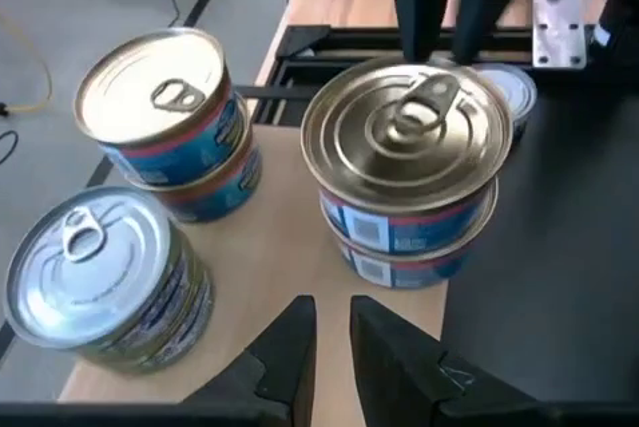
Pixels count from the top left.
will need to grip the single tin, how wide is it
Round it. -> About 10 centimeters.
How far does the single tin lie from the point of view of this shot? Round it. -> Looks like 20 centimeters.
